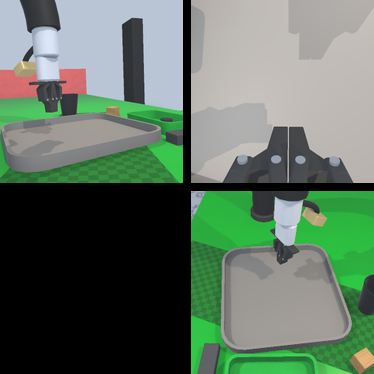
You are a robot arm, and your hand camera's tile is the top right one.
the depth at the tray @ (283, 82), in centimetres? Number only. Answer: 16.3
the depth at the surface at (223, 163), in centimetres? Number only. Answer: 20.8
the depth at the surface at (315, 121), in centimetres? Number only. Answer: 18.1
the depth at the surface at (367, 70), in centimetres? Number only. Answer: 15.7
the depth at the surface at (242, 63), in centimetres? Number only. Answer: 15.6
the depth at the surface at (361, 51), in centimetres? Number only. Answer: 15.0
